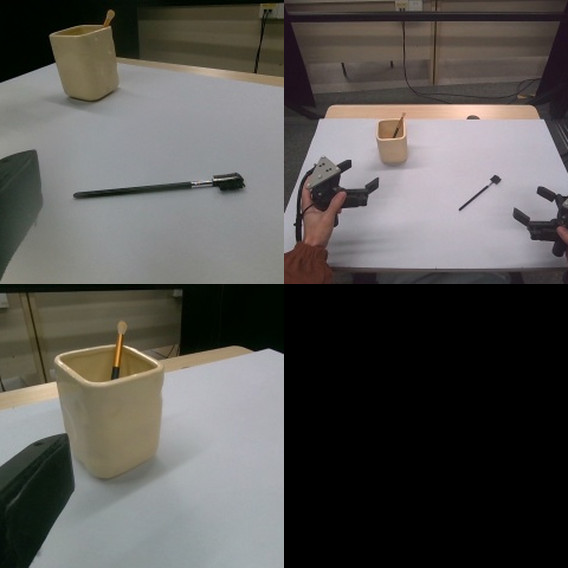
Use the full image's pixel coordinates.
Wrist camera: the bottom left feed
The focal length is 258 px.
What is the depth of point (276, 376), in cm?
51.8
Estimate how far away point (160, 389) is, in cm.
24.4
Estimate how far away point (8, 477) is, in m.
0.060
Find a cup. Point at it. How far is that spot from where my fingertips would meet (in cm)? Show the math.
Where the fingertips would meet: pixel (189, 442), depth: about 11.4 cm
Cup: pixel (111, 418), depth: about 21.7 cm
Forward = object depth - fingertip depth = 21.7 - 11.4 = 10.3 cm
Right of the fingertips: about -5.6 cm
Down from the fingertips: about -1.4 cm
Total distance = sqrt(forward^2 + right^2 + down^2) = sqrt(10.3^2 + (-5.6)^2 + (-1.4)^2) = 11.8 cm
